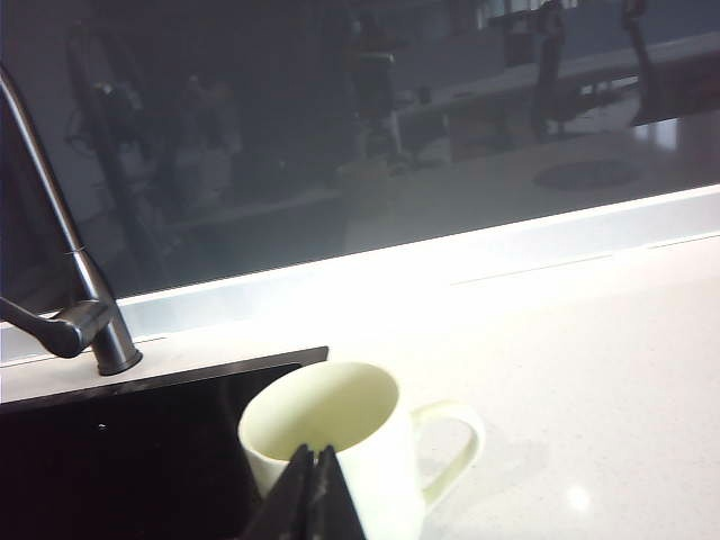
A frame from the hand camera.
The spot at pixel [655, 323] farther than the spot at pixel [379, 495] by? Close to 19.4 centimetres.
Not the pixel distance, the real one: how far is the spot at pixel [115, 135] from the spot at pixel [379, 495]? Just about 49.7 centimetres.
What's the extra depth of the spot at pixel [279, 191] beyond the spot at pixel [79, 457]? About 16.1 centimetres further away.
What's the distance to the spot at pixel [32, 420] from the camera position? Close to 50.2 centimetres.
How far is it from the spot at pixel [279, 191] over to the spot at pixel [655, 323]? Somewhere around 40.3 centimetres.
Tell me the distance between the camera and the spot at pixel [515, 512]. Its depth is about 29.2 centimetres.
